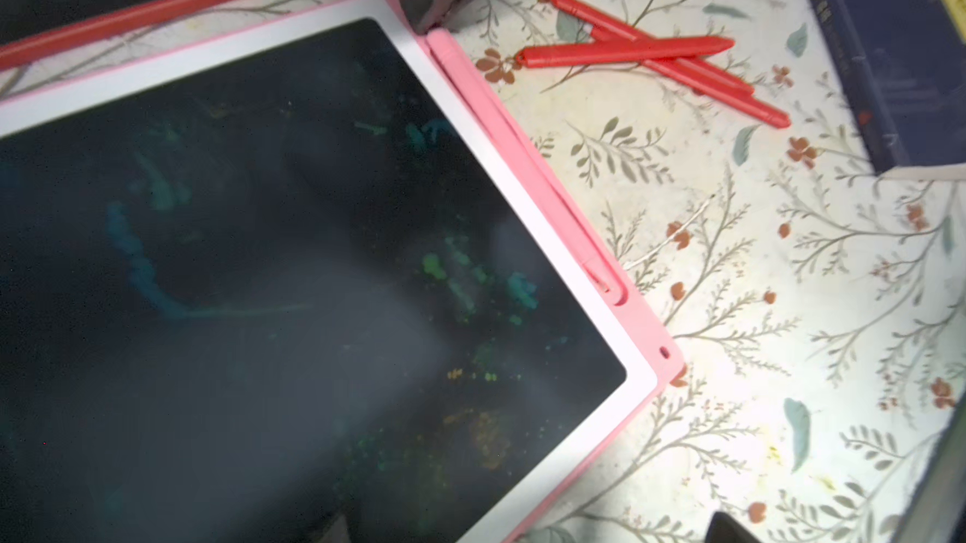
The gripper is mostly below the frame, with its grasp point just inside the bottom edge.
fingertip aim correction toward the pink stylus @ (519,159) = 2 mm to the left, 76 mm up
measured depth of the pink stylus @ (519,159) = 147 mm
